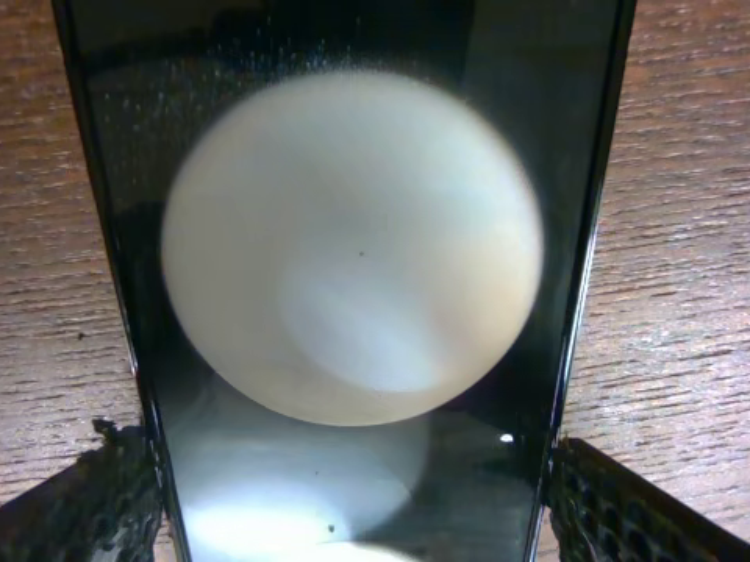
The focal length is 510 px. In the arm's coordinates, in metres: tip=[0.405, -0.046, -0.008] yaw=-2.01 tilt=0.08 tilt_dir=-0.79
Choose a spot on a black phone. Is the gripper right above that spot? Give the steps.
Black phone: pixel (419, 486)
Where the gripper would land: (361, 460)
Gap right in the image ≈ 0.011 m
Gap up in the image ≈ -0.006 m
Image right, in the arm's axes = (cos(yaw), sin(yaw)) = (cos(-2.01), sin(-2.01)) = (-0.425, -0.905)
Image up, in the arm's axes = (-sin(yaw), cos(yaw)) = (0.905, -0.425)
Move = gap right * image right + gap up * image up = 0.011 * (-0.425, -0.905) + (-0.006) * (0.905, -0.425) = (-0.010, -0.007) m
New position = tip + move = (0.405, -0.046) + (-0.010, -0.007) = (0.395, -0.053) m
Distance to move = sqrt((-0.010)^2 + (-0.007)^2) = 0.012 m
Lined up (within 0.02 m)? 0.012 < 0.02, so yes
